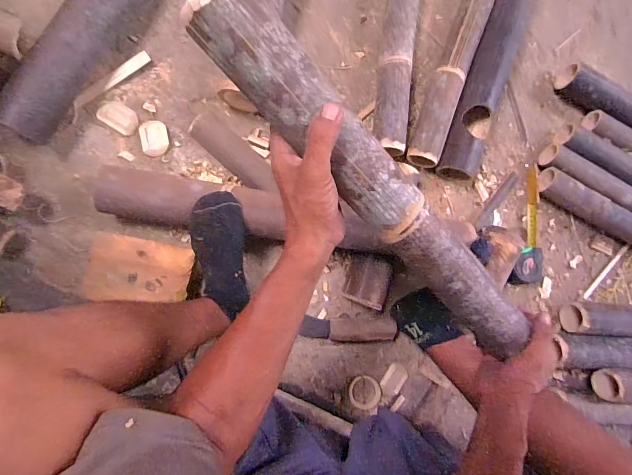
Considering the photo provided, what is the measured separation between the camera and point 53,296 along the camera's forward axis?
629 millimetres

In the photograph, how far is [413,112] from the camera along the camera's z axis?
2.551ft

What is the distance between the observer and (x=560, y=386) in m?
0.799

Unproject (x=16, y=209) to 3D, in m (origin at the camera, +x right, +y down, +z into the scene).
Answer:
(-0.478, -0.045, 0.585)

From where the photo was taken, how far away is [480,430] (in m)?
0.477

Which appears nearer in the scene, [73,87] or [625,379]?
[73,87]

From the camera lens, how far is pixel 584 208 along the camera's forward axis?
2.717 feet

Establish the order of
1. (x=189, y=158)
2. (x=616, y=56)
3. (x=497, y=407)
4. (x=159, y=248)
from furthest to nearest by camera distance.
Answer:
(x=616, y=56) → (x=189, y=158) → (x=159, y=248) → (x=497, y=407)

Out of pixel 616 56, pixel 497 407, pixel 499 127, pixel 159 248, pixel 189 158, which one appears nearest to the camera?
pixel 497 407

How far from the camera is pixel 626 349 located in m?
0.775

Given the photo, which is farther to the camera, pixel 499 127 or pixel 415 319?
pixel 499 127

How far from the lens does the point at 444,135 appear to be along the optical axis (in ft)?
2.390

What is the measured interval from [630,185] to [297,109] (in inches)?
36.08

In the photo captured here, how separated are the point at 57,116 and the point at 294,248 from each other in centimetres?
55.1

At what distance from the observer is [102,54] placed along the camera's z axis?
63.3 cm

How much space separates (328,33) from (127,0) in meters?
0.367

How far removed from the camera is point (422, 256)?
403mm

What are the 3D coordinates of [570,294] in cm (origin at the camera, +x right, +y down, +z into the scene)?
(58.2, 13.1, 83.8)

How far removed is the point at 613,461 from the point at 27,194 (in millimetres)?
942

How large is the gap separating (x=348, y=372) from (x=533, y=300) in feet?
1.515

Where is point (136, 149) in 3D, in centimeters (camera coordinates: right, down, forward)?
(-32.5, -15.9, 66.3)

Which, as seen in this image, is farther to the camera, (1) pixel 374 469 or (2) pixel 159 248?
(2) pixel 159 248

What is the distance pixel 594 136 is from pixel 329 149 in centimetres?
83.9
